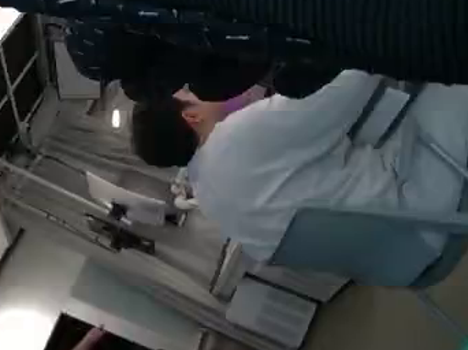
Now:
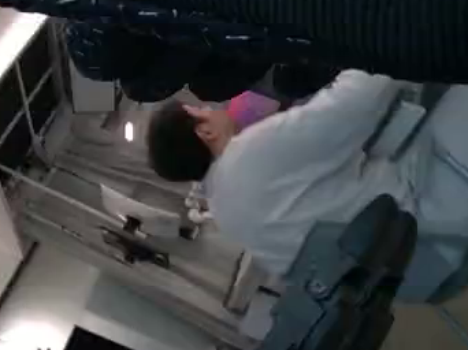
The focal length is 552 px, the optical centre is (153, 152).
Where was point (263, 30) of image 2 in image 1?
on the gripper
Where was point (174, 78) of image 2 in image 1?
on the gripper
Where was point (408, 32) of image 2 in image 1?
on the gripper
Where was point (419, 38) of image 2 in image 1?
on the gripper
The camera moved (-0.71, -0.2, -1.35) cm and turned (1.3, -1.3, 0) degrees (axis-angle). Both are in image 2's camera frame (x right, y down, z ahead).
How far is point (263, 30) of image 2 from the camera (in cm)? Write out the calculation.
In image 1: it moves with the camera, so can't triangulate
Estimated depth: about 6.8 cm
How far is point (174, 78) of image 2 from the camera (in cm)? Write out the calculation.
In image 1: it moves with the camera, so can't triangulate
Estimated depth: about 11.2 cm
